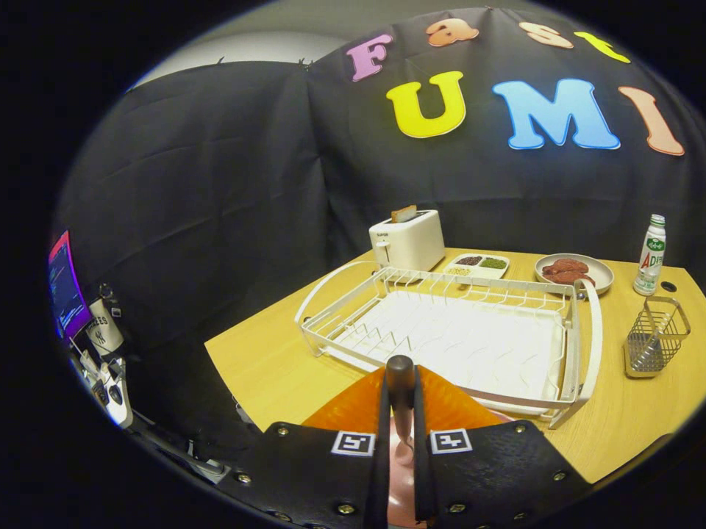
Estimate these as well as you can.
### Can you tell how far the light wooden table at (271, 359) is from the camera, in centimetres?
Around 41.7 centimetres.

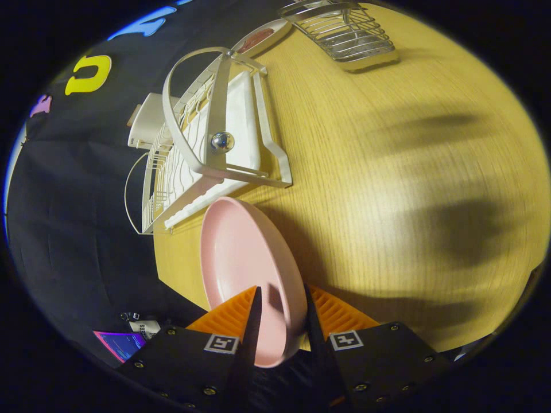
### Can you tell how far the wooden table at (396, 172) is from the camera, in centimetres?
Around 11.7 centimetres.

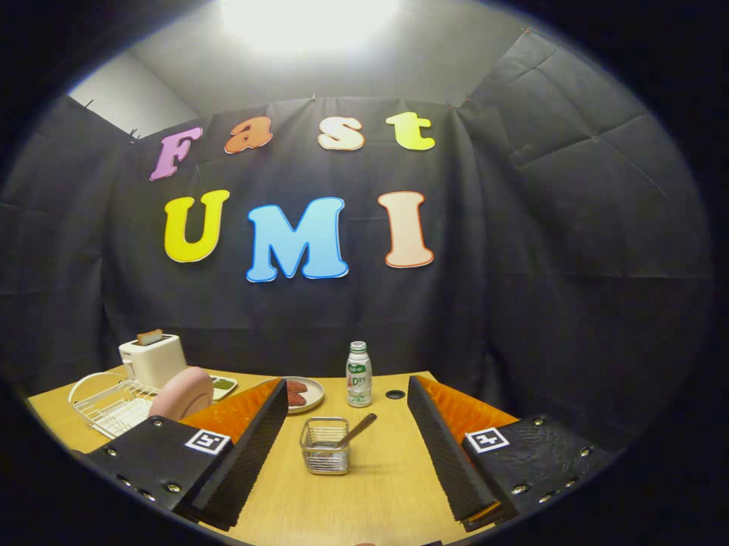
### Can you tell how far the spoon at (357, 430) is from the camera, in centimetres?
Around 26.4 centimetres.

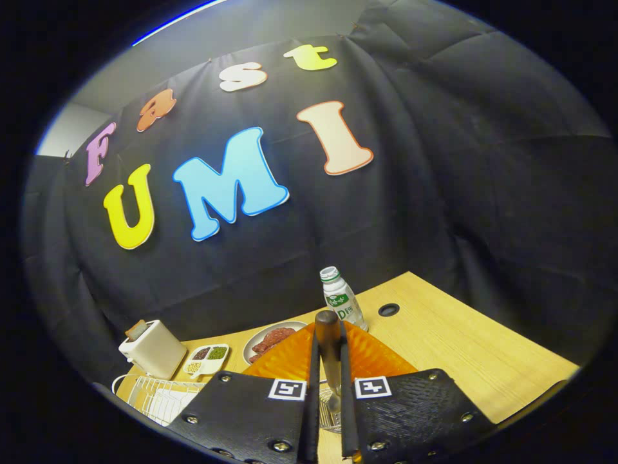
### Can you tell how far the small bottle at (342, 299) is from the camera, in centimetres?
Around 37.2 centimetres.

